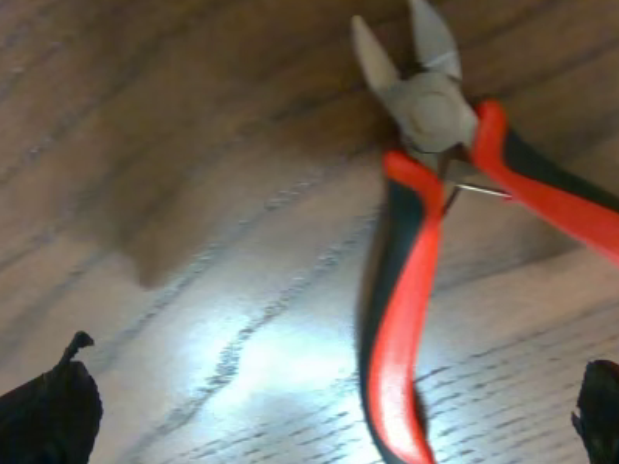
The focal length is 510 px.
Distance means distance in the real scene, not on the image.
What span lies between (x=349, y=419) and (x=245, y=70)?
0.088m

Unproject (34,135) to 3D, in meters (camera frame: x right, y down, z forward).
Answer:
(-0.058, -0.020, 0.108)

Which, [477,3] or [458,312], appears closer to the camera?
[477,3]

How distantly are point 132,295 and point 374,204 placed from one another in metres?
0.060

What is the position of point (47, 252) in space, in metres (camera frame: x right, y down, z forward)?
(-0.059, 0.005, 0.117)

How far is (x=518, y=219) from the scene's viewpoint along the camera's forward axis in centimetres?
10.9

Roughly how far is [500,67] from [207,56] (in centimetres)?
5.9

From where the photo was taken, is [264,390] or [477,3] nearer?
[477,3]

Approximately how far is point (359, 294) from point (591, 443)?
0.054 meters

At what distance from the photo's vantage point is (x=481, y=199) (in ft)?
0.353

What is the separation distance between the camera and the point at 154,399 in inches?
5.08

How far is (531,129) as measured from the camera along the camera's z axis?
0.102 m

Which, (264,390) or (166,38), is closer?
(166,38)

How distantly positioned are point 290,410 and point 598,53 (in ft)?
0.350

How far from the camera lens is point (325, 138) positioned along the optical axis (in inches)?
4.14

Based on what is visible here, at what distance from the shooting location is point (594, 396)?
88 mm

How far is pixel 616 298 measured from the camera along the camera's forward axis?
114mm

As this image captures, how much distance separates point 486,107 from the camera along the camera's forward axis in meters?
0.093

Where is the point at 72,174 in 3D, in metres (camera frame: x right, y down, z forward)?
(-0.051, -0.012, 0.110)

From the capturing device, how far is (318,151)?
0.348 feet
